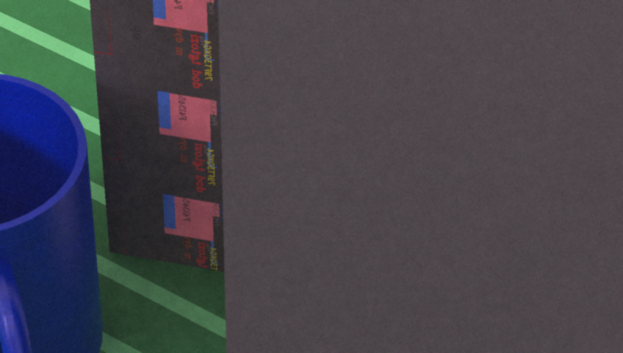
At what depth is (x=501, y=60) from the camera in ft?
1.536

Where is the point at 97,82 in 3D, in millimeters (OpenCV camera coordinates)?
(-80, -35, 782)

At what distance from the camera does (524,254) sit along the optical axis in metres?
0.502

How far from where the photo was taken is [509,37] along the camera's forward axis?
0.462 metres

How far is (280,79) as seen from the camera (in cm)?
52.1

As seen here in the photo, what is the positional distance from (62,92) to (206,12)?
0.186m

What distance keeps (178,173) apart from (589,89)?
36.8 centimetres

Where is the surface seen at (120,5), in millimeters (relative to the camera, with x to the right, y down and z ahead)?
(-69, -62, 753)

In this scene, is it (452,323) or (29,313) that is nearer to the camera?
(452,323)

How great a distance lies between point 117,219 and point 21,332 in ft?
0.417

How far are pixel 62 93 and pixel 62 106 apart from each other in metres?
0.156

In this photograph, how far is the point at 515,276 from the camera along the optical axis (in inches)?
20.03

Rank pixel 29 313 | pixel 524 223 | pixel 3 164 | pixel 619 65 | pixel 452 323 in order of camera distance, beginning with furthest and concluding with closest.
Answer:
pixel 3 164 → pixel 29 313 → pixel 452 323 → pixel 524 223 → pixel 619 65

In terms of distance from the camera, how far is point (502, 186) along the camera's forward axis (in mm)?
493

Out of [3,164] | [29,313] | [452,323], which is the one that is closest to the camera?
[452,323]

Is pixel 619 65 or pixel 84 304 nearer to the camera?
pixel 619 65

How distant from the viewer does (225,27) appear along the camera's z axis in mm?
523

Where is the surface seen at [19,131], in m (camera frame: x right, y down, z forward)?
(-0.110, -0.017, 0.788)

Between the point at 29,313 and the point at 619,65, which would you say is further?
the point at 29,313

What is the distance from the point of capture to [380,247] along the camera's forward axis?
0.536 m

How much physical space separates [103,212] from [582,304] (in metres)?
0.395

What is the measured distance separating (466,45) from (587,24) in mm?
36

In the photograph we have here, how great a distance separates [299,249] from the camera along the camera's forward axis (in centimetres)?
55.9
